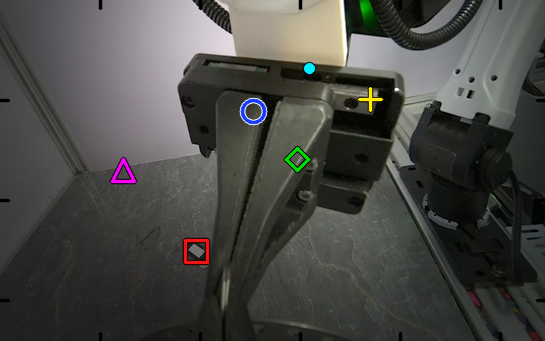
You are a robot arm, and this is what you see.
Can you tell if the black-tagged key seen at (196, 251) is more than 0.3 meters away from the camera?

Yes

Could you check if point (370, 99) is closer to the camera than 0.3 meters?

Yes

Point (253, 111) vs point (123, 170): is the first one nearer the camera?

Yes

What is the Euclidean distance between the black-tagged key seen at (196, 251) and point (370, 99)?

That's roughly 0.414 meters.

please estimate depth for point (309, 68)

Close to 0.136 meters.

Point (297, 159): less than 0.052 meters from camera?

No

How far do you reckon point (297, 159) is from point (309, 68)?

It's about 0.044 meters.

